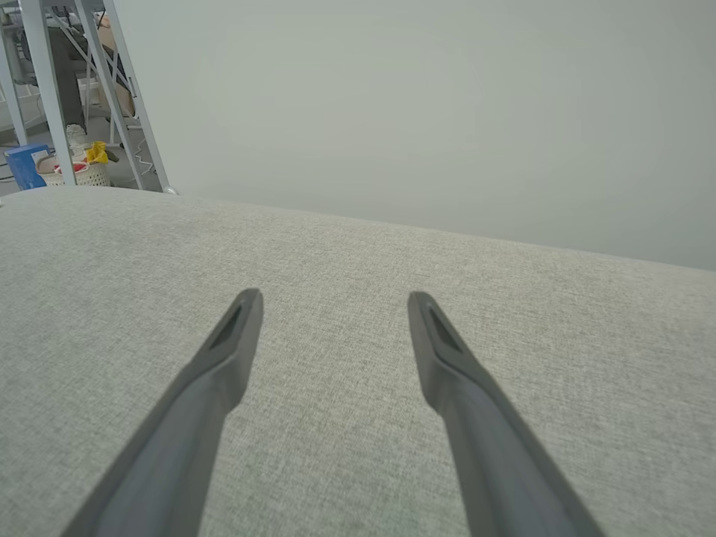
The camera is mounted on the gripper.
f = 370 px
Query: is the surface at [699, 88] more distant from the lens than the surface at [230, 98]
Return a boolean.
Result: False
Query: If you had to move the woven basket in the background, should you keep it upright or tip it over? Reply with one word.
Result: Upright
Query: What depth does the camera see the pale wall at [442, 112] at? Use a full sentence.
Result: The pale wall at [442, 112] appears at a camera distance of 461mm.
Query: How far is the surface at [460, 286] away from the pale wall at [442, 112]? Use a full sentence.
Result: The estimated distance from the pale wall at [442, 112] to the surface at [460, 286] is 306mm.
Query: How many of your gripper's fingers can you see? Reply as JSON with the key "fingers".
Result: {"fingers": 2}
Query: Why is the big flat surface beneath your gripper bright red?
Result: It isn't red; it's grey.
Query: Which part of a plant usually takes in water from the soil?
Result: The roots
